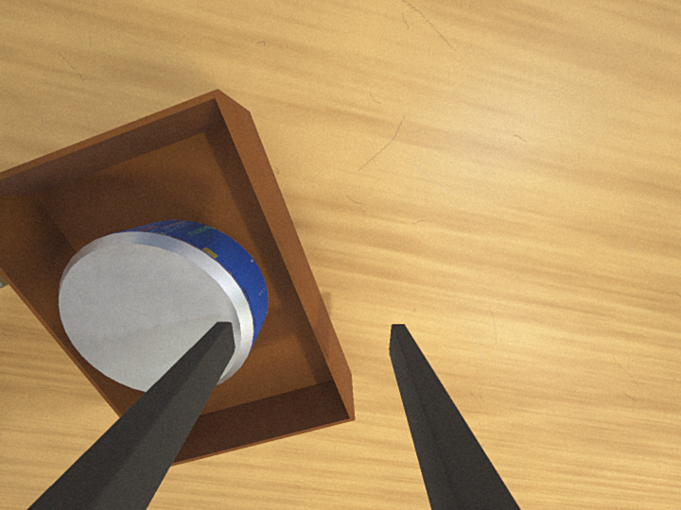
Operator: Is the tool tip left of the can?
A. No
B. Yes
Robot: A.
Operator: Q: in the gripper's own frame, how should the end effector translate to align with the tray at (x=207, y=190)?
A. 5cm right, then 6cm up
B. 5cm left, then 6cm up
C. 5cm right, then 6cm down
D. 5cm left, then 6cm down
Robot: B.
Operator: Looking down the gripper's axis, how far ahead of the tips is the tray?
A. 4cm
B. 18cm
C. 9cm
D. 38cm
Robot: A.
Operator: Up-down offset from the TCP line to pixel (x=563, y=43), per the wrist camera?
A. 12cm up
B. 12cm down
Robot: A.
